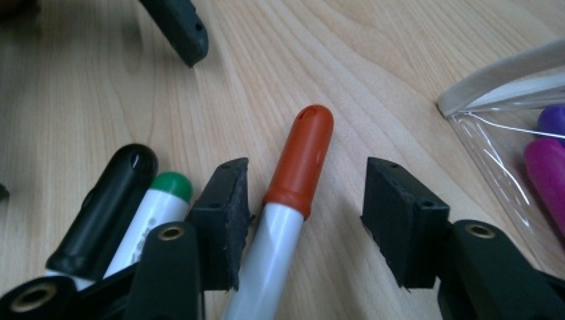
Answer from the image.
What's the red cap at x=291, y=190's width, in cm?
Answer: 1.6 centimeters.
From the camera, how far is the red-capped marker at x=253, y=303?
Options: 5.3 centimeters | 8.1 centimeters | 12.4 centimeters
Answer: 8.1 centimeters
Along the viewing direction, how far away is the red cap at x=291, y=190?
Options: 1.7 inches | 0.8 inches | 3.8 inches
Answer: 3.8 inches
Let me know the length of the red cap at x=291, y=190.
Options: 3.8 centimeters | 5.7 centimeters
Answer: 3.8 centimeters
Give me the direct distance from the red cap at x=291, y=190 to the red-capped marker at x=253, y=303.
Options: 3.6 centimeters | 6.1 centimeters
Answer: 3.6 centimeters
